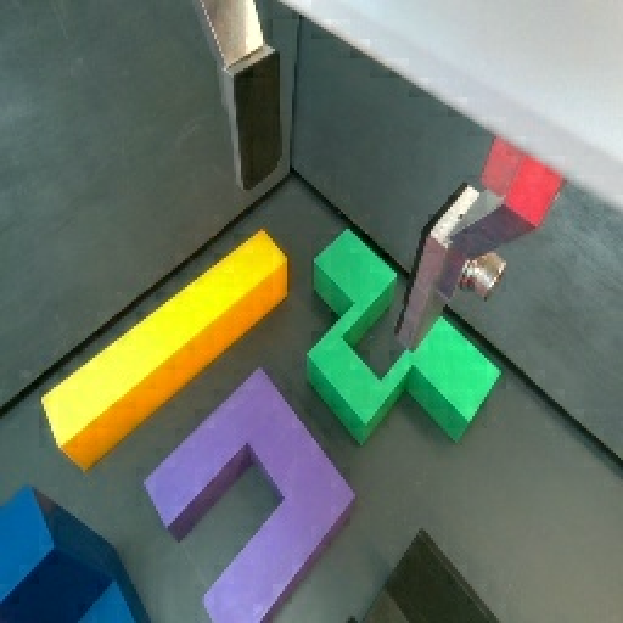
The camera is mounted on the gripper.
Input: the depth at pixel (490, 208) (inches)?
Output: roughly 3.8 inches
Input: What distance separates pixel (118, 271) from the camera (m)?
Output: roughly 0.341 meters
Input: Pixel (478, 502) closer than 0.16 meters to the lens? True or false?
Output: false
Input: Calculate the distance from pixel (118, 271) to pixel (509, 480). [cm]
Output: roughly 34.8 centimeters
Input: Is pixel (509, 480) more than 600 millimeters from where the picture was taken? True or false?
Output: false
